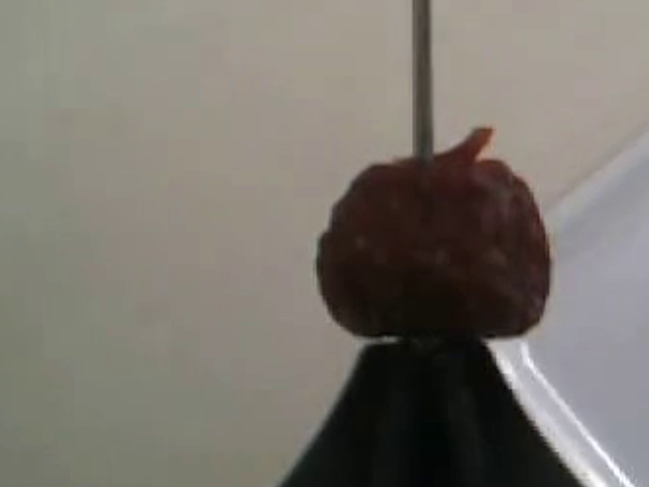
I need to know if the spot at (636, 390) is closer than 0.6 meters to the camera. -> yes
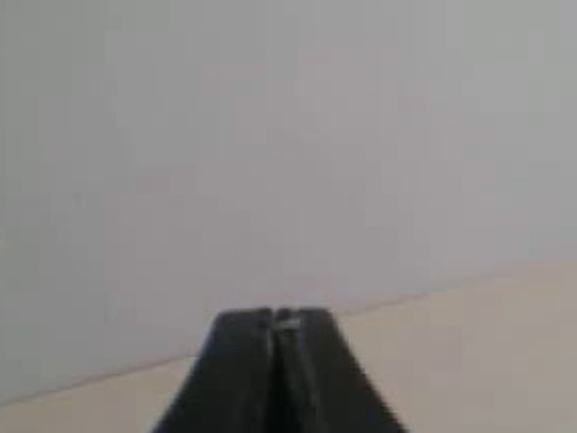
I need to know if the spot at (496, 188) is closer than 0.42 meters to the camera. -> no
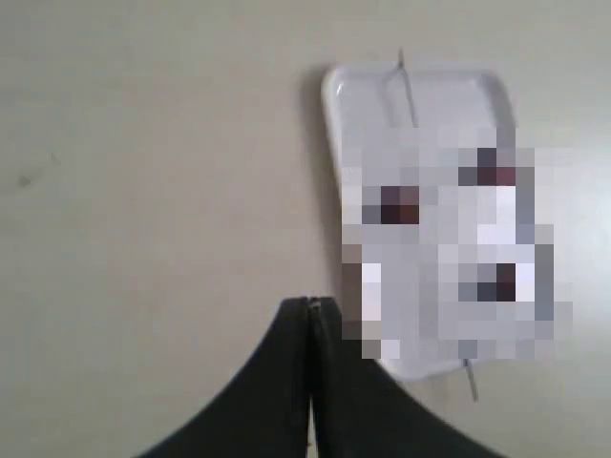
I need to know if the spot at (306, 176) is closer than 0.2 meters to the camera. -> no
